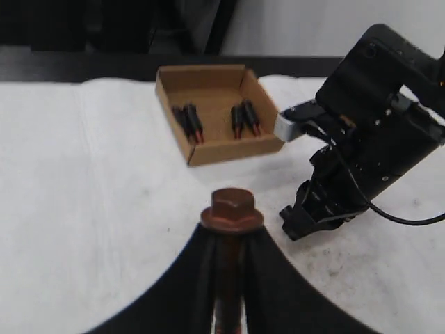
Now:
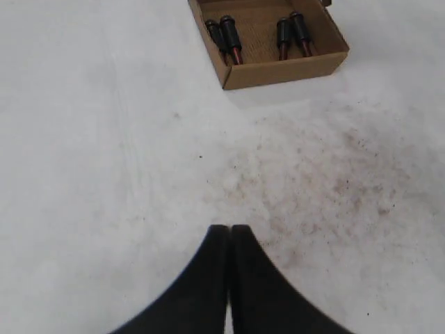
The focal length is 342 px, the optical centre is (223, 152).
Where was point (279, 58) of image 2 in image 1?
[234, 138]
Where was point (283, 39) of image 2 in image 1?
[237, 122]
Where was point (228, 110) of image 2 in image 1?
[192, 185]
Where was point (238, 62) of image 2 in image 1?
[200, 142]
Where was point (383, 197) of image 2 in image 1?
[332, 260]
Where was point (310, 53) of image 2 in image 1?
[259, 133]
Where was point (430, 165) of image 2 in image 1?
[367, 229]
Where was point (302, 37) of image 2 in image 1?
[252, 120]
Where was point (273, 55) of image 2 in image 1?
[229, 135]
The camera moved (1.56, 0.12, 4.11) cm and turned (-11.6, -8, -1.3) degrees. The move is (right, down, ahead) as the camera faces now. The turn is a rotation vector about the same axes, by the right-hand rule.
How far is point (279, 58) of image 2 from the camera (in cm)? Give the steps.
Same point in image 1: (234, 138)
Lens distortion: small
With the camera's turn undone = (234, 138) rotated by (11.6, 8, 1.3) degrees = (285, 67)
Shift in y = 67 - 58 = 9 px, too small to triangulate
Depth by eye ~ 43.5 cm
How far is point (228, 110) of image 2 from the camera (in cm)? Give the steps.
Same point in image 1: (192, 185)
Lens distortion: small
With the camera's turn undone = (192, 185) rotated by (11.6, 8, 1.3) degrees = (240, 115)
Shift in x = 240 - 228 = 12 px
Pixels from centre = 240 - 223 = 17 px
Depth = (focal length * move right - pixels from centre * move ahead) / shift = (342 * 1.56 - 17 * 4.11) / 12 = (533.52 - 69.87) / 12 = 463.65 / 12 = 38.6 cm
